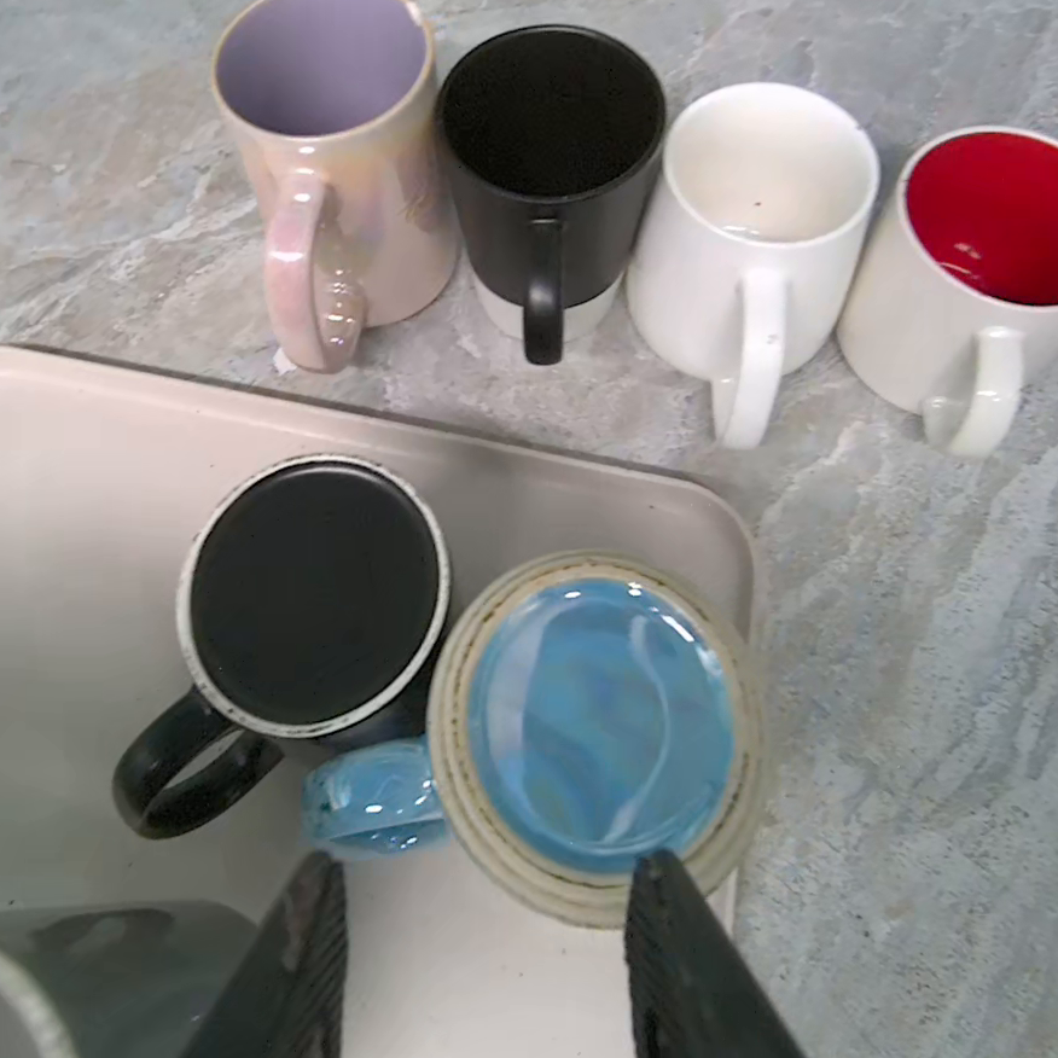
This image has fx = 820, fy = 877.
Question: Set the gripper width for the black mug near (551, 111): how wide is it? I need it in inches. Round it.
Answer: Around 3in.

